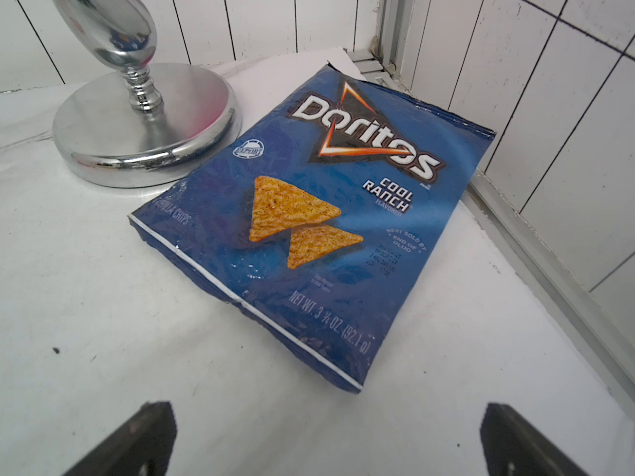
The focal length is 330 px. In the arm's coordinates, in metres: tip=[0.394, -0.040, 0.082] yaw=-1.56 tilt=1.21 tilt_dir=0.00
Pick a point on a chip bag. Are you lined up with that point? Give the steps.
Chip bag: pixel (317, 226)
Going straight down, the gripper lands at: (330, 468)
Offset right in the picture ≈ -0.009 m
Offset up in the picture ≈ 0.119 m
Picture right, in the arm's axes = (cos(yaw), sin(yaw)) = (cos(-1.56), sin(-1.56)) = (0.011, -1.000)
Picture up, in the arm's axes = (-sin(yaw), cos(yaw)) = (1.000, 0.011)
Move = offset right * picture right + offset up * picture up = -0.009 * (0.011, -1.000) + 0.119 * (1.000, 0.011) = (0.119, 0.010) m
Target = tip + move = (0.394, -0.040) + (0.119, 0.010) = (0.513, -0.030) m
Length of the move = sqrt(0.119^2 + 0.010^2) = 0.119 m
Lined up (within 0.02 m)? 0.119 >= 0.02, so no
